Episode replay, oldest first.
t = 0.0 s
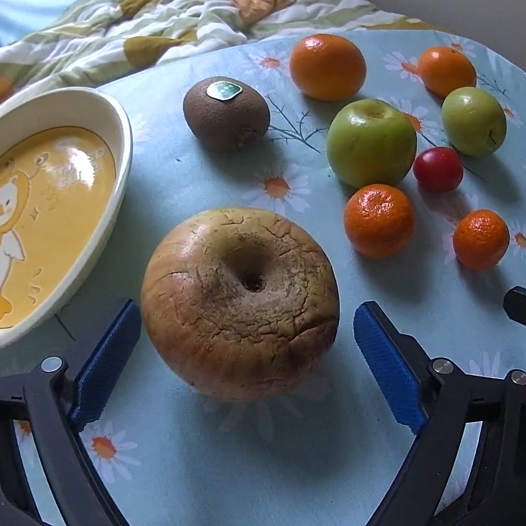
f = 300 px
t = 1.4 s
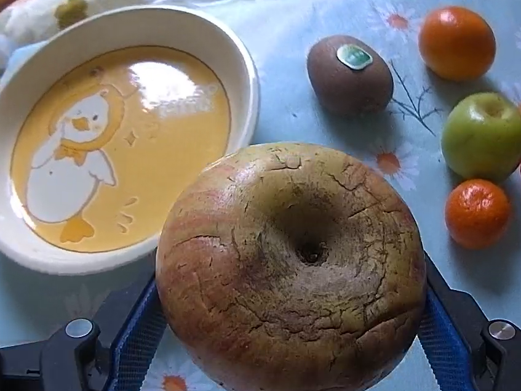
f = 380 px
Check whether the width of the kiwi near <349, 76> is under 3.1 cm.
no
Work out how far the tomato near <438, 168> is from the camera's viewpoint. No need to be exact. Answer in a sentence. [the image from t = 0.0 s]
From where the picture was taken, the tomato near <438, 168> is about 16 cm away.
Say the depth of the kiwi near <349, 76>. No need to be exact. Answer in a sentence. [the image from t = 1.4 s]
The camera sees the kiwi near <349, 76> at a depth of 22 cm.
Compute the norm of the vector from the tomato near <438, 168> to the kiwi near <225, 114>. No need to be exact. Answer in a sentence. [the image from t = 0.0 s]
Measured point to point, the tomato near <438, 168> and the kiwi near <225, 114> are 13 cm apart.
